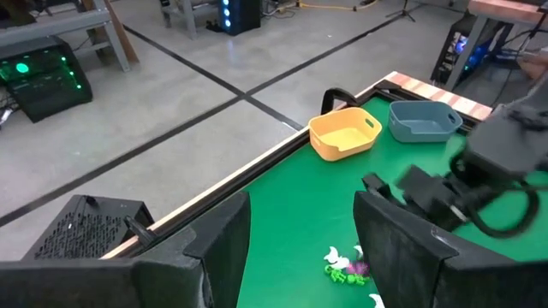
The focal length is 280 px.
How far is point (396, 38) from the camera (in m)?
3.543
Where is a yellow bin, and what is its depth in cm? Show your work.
Pixel: (345, 129)
Edges: (311, 143), (379, 122)
Size in pixels = √((379 - 311)² + (143 - 122)²) = 71 px
Actual size ≈ 17.4 cm
Depth = focal length · actual size / size in pixels = 280 · 17.4 / 71 = 68.6 cm
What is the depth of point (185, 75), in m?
2.816
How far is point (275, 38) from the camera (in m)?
3.506
